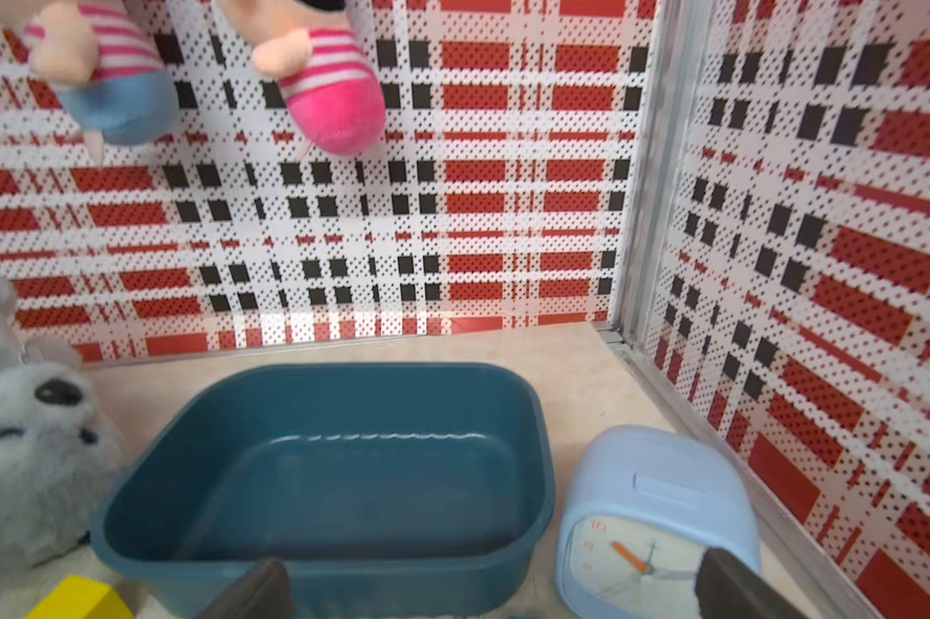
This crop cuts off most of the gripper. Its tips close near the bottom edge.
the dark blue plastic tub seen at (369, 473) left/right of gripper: left
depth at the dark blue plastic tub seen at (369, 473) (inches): 12.7
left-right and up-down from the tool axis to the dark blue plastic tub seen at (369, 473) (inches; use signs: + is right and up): -3.7, -5.3
